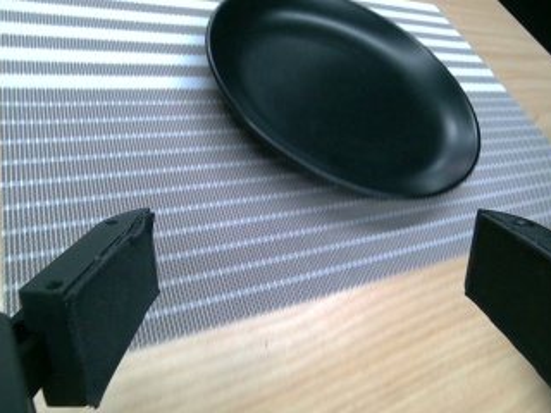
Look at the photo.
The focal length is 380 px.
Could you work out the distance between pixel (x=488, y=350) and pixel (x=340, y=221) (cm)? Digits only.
11.2
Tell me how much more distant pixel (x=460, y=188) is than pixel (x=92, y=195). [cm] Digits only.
9.6
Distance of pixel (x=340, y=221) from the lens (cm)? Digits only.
22.6
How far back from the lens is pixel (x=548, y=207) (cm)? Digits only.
30.6
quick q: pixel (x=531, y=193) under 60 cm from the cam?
yes
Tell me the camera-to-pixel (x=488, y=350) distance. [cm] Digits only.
21.1
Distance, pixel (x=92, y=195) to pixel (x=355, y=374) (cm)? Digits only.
15.5
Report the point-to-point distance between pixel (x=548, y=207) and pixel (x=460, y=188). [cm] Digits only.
9.1
